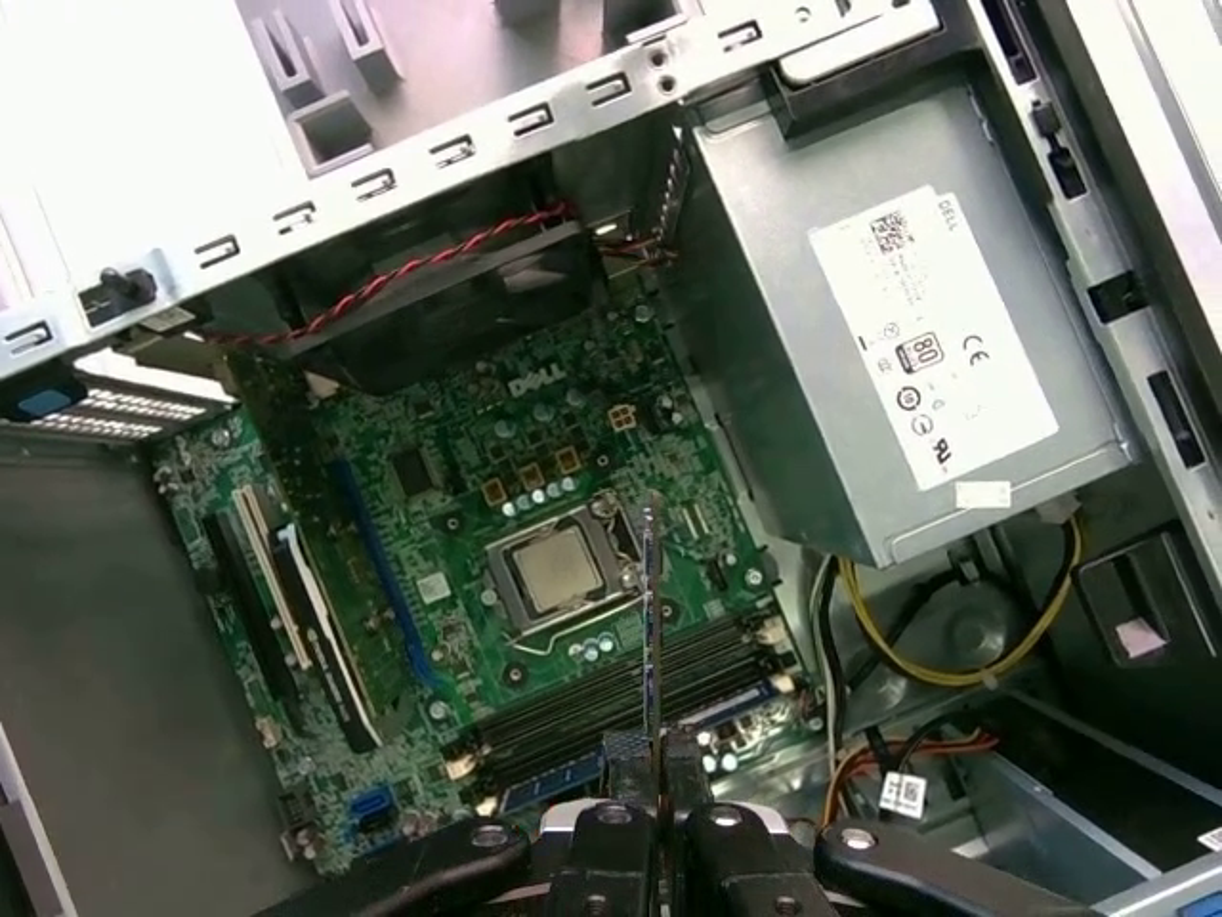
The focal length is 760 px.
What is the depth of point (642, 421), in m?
0.35
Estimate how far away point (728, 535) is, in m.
0.35
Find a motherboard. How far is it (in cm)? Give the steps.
Pixel: (413, 554)
Opposite edges: (219, 629), (733, 496)
Size in pixels = sqrt((733 - 219)^2 + (629 - 496)^2) = 531 px
True size: about 24.5 cm
Distance = focal length * true size / size in pixels = 760 * 24.5 / 531 = 35.1 cm
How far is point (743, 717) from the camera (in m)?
0.34
